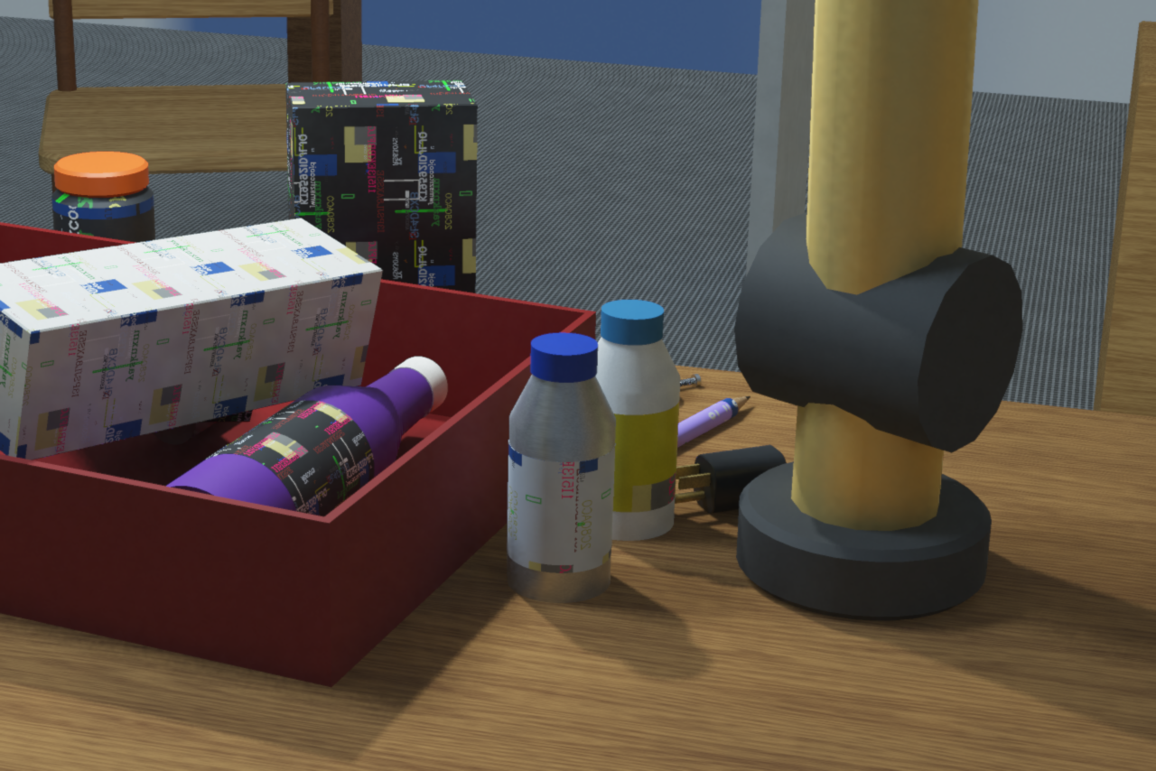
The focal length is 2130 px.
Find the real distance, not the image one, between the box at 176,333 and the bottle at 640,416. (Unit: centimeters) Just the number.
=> 22.0
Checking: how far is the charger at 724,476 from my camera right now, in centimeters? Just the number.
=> 105.5
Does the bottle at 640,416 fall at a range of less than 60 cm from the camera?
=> No
